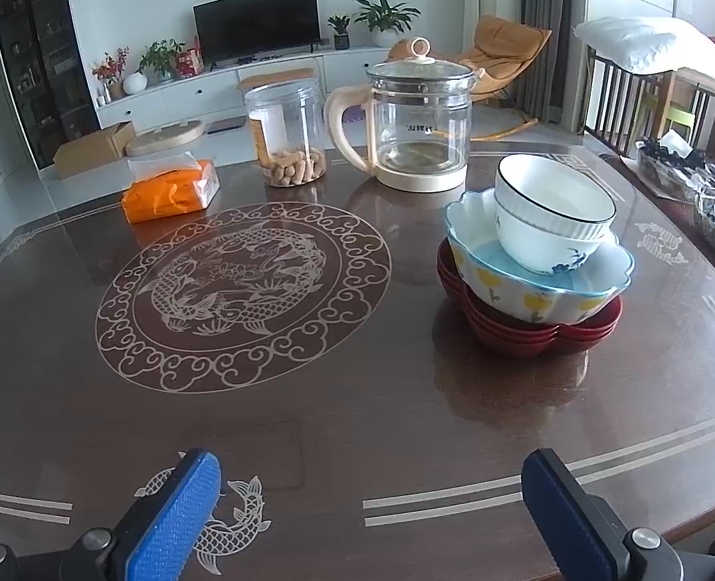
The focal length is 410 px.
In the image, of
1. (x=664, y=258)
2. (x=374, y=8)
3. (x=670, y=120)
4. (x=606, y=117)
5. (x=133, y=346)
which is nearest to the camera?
(x=133, y=346)

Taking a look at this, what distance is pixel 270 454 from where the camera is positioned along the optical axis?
28.6 cm

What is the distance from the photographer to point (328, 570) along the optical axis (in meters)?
0.218

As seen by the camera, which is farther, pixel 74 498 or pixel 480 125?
pixel 480 125

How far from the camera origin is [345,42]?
2.510 m

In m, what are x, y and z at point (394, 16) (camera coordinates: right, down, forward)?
(0.233, -1.911, 2.364)

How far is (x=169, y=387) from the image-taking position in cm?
34.0

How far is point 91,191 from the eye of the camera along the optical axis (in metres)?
2.166

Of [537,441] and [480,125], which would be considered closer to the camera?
[537,441]

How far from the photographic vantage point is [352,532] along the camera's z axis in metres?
0.237

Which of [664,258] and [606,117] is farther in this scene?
[606,117]

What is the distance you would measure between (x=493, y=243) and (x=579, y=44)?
2360 mm

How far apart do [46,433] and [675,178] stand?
3.808 feet

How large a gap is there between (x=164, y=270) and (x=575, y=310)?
1.502ft

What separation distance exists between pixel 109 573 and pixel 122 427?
0.999 feet

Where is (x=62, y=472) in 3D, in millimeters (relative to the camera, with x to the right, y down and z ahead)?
(-272, 154, 272)

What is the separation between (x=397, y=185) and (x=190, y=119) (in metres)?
2.660

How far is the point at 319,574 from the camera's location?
8.48 inches

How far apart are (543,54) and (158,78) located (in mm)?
2610

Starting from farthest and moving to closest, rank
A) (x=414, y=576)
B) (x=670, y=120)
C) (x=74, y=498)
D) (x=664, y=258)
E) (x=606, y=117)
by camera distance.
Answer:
(x=606, y=117)
(x=670, y=120)
(x=664, y=258)
(x=74, y=498)
(x=414, y=576)

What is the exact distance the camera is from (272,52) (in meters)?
2.523

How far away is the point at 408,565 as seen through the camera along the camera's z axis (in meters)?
0.217

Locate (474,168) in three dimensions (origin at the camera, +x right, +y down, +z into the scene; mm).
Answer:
(190, -204, 635)
